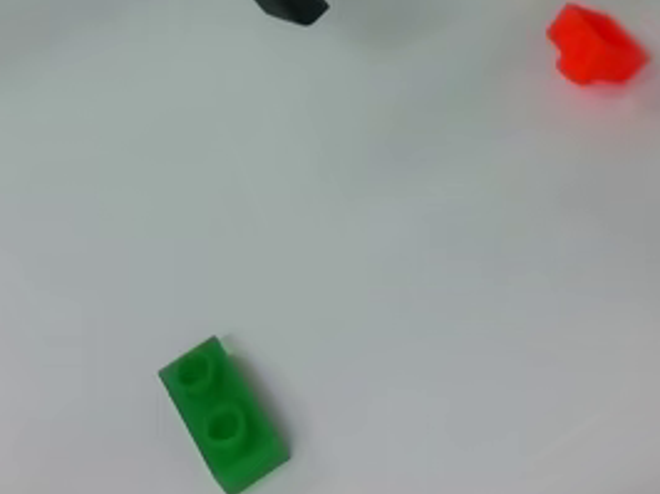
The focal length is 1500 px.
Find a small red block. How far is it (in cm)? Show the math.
Pixel: (591, 40)
Endpoints: (558, 17), (623, 82)
Apparent size = √((623 - 558)² + (82 - 17)²) = 92 px
Real size ≈ 2.1 cm
Depth = focal length × real size / apparent size = 1500 × 2.1 / 92 = 34.2 cm
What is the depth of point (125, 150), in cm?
39.4
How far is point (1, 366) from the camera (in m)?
0.367
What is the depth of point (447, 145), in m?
0.356
